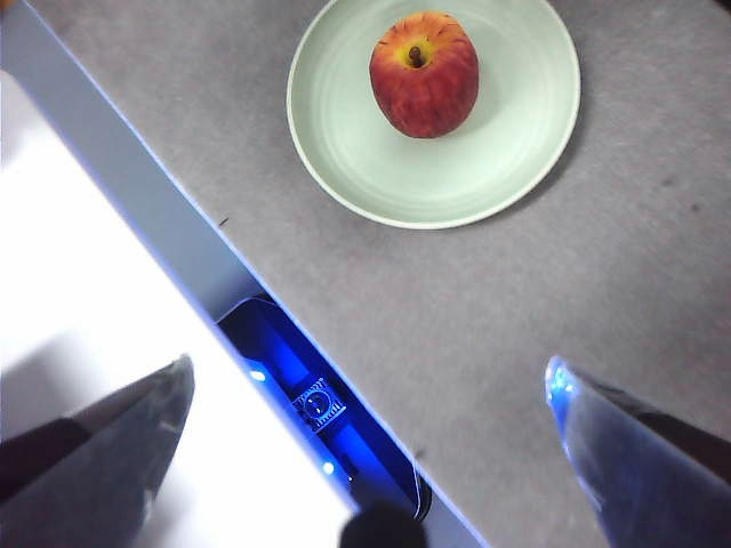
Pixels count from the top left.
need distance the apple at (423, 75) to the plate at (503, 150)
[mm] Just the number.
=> 90
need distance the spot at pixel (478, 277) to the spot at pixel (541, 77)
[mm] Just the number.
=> 150
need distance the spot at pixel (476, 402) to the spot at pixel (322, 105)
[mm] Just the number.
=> 245
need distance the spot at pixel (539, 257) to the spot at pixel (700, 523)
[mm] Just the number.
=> 285
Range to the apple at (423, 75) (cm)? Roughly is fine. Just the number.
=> 31
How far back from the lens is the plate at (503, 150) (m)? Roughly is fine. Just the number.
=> 0.37
